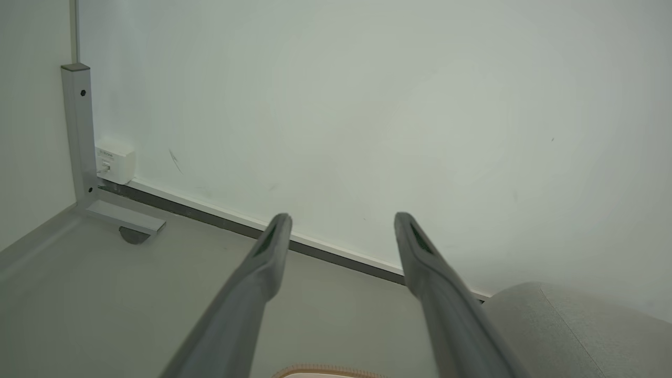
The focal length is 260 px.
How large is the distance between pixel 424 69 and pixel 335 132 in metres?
0.24

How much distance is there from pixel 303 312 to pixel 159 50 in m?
0.69

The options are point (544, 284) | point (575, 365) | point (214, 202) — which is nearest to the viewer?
point (575, 365)

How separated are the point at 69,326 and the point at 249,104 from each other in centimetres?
55.3

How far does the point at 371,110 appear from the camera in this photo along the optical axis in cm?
58.5

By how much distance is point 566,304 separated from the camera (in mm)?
509

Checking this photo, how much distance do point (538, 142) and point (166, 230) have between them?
0.98 m

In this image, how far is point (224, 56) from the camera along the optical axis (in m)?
0.53

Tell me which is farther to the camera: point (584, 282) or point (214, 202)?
point (584, 282)

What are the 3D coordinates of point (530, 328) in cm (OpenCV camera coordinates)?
(39.5, 25.9, 50.6)

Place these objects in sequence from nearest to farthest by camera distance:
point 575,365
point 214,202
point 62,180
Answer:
point 575,365
point 62,180
point 214,202

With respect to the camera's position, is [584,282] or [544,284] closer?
[544,284]

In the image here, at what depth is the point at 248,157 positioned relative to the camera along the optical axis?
64.7cm

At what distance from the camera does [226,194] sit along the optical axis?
70.3 centimetres

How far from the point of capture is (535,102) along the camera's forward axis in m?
0.57

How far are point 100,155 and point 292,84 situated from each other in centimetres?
50.5

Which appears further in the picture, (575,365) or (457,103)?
(457,103)

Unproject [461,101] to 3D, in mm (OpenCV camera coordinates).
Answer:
(281, -228, 570)

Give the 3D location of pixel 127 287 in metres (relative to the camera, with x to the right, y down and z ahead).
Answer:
(-0.447, 0.183, 0.525)

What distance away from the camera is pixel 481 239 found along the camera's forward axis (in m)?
0.77

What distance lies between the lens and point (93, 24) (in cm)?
49.8

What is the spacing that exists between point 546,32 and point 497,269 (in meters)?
0.67

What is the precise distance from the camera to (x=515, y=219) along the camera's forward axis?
0.73 metres
